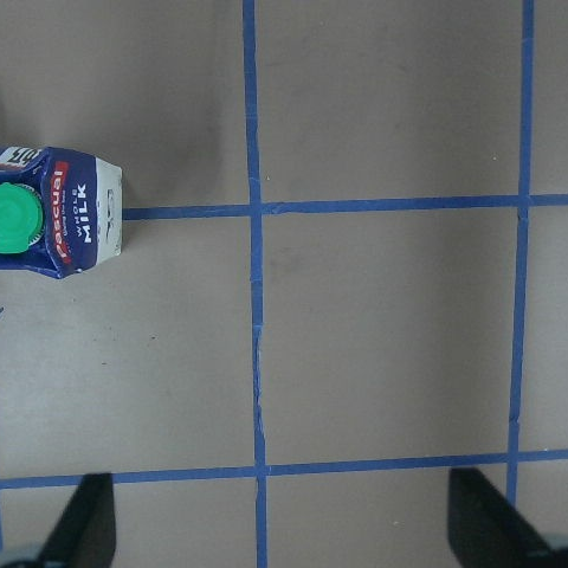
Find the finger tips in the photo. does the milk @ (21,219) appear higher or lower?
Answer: higher
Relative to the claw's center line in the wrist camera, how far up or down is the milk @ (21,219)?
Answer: up: 80 mm
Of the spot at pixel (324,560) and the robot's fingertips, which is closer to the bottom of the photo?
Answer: the spot at pixel (324,560)
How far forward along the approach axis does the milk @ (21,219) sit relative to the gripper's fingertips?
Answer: approximately 128 mm
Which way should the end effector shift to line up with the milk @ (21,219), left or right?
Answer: left
